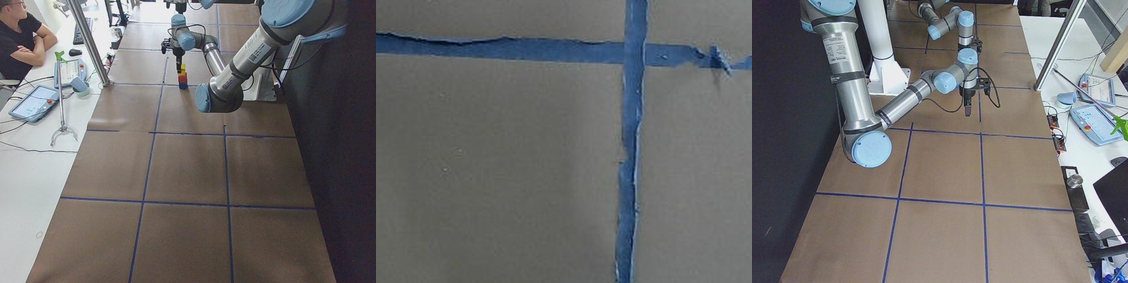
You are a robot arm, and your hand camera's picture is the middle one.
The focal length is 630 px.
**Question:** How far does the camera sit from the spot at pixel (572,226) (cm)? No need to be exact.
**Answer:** 28 centimeters

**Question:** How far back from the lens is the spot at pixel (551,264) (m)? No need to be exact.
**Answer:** 0.28 meters

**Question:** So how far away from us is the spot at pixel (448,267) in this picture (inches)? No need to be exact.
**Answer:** 11 inches

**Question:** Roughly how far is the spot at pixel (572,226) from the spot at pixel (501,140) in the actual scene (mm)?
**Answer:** 49 millimeters

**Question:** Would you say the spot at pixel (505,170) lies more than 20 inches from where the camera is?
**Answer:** Nope

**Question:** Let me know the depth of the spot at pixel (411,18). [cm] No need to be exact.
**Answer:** 28 centimeters

